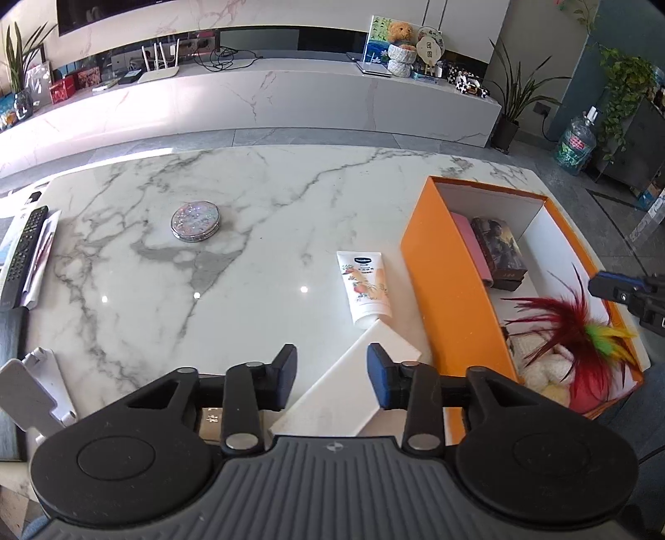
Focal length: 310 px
Any idea how far the orange box near (441, 283) is from the glittery round compact near (195, 221)? Answer in a sentence.
The estimated distance from the glittery round compact near (195, 221) to the orange box near (441, 283) is 30.5 cm.
Tell me the distance between the lotion tube near (366, 287) and the long white cabinet near (291, 104). Answer in a sentence.
The Euclidean distance from the lotion tube near (366, 287) to the long white cabinet near (291, 104) measures 123.4 cm.
How far do you reckon the red feather toy near (574, 332) is from the spot at (234, 143)? Answer in a sentence.
The segment joining the red feather toy near (574, 332) and the spot at (234, 143) has a length of 135.1 cm.
What depth would a depth sensor at the camera report for the lotion tube near (366, 287)? Answer in a sentence.
Relative to the camera, the lotion tube near (366, 287) sits at a depth of 33.3 cm.
Could you estimate how far the marble table near (249, 200) is from the camera? Answer in a sentence.
The scene depth at the marble table near (249, 200) is 42.3 cm.
I want to know how far the orange box near (441, 283) is from the camera. Answer in a sentence.
The z-distance from the camera to the orange box near (441, 283) is 30.0 cm.
distance from camera to the flat white box near (353, 386)? Answer in a sentence.
The depth of the flat white box near (353, 386) is 25.8 cm.
What is the depth value of the glittery round compact near (195, 221)? Answer in a sentence.
From the lens, the glittery round compact near (195, 221) is about 37.1 cm away.
